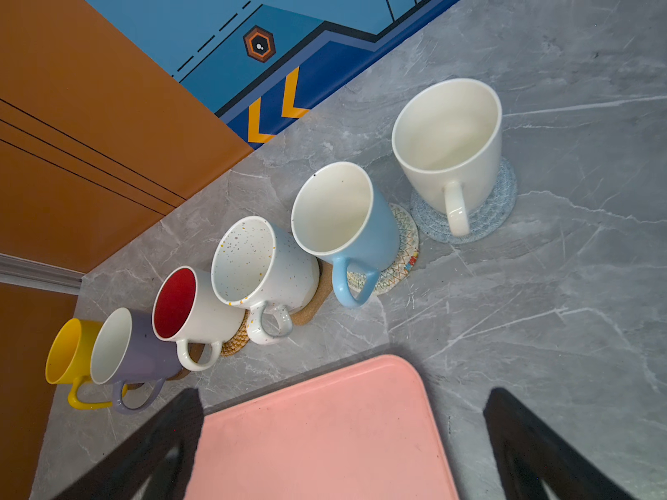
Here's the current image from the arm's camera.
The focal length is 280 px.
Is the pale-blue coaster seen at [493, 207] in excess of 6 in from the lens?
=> yes
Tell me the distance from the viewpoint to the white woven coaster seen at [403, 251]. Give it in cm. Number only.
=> 30.8
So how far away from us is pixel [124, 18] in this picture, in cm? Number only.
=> 36.8
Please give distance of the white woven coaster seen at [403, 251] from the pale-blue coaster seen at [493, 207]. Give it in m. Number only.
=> 0.099
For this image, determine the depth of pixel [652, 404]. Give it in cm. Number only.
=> 18.4
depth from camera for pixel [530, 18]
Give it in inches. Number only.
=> 12.6
